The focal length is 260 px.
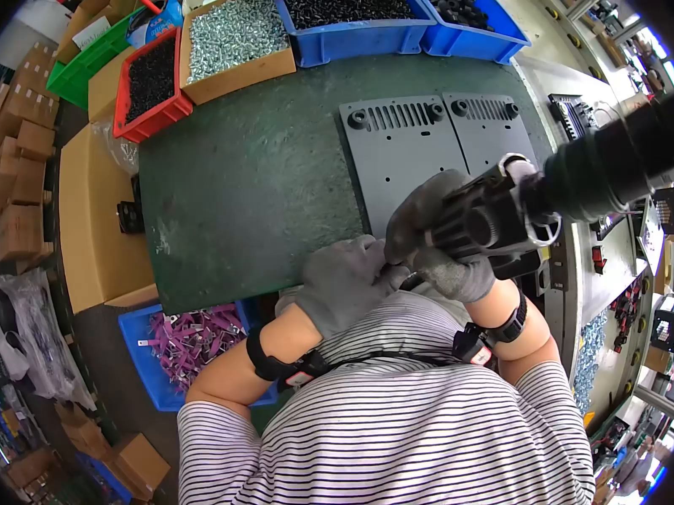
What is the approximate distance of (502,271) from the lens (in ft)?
0.374

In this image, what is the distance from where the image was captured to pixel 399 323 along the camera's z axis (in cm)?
34.6

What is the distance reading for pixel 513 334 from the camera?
0.756 feet

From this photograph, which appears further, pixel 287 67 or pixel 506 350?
pixel 287 67

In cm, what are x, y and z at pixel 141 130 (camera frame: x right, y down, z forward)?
(-29.9, -19.4, 28.3)

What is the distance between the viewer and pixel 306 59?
11.65 inches

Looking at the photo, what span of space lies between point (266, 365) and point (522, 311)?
0.977 feet

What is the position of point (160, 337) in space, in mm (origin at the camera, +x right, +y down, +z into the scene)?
(-518, 247, 603)

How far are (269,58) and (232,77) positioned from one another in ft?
0.194

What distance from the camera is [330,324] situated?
0.843 ft

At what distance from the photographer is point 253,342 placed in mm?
276

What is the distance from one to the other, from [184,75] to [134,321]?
64.3cm

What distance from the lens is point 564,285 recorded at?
37.4 cm

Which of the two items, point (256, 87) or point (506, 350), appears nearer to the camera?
point (506, 350)

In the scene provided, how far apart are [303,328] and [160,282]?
234mm

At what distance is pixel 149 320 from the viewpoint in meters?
0.629

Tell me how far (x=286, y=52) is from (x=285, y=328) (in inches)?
13.70

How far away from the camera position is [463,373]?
22.6 cm

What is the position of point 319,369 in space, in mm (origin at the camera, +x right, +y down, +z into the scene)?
(-21, 147, 304)

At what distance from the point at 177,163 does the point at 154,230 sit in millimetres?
105
